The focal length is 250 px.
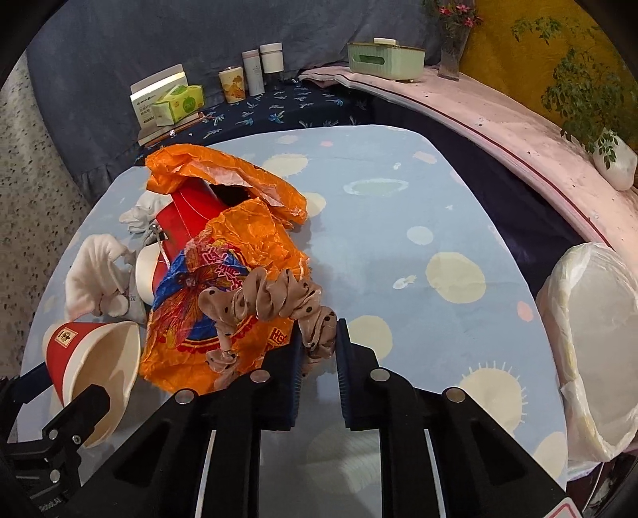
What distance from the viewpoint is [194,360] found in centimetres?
12.3

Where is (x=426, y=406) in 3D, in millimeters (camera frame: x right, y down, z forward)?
(35, 45, 66)

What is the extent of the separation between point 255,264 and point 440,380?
135 mm

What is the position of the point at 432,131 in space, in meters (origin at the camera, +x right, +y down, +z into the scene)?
(0.293, -0.359, 0.529)

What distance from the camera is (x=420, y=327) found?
0.159m

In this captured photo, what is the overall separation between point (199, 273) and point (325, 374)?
0.317ft

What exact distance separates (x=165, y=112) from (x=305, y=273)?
71.9 cm

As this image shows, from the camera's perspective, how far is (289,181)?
0.275 metres

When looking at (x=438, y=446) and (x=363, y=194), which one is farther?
(x=363, y=194)

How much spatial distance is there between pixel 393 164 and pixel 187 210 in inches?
9.93

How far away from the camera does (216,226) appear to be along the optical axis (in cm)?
13.1

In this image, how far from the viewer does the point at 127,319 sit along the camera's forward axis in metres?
0.158

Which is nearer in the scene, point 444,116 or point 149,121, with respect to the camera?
point 444,116

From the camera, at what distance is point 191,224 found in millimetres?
135

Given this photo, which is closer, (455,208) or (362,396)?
(362,396)

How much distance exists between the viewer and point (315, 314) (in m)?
0.113

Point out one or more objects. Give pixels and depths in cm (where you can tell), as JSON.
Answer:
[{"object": "white-lined trash bin", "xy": [594, 350]}, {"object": "beige dotted scrunchie", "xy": [271, 299], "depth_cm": 10.9}, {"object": "orange plastic bag", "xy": [223, 254], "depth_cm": 12.7}]

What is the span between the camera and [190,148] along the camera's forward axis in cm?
13.6
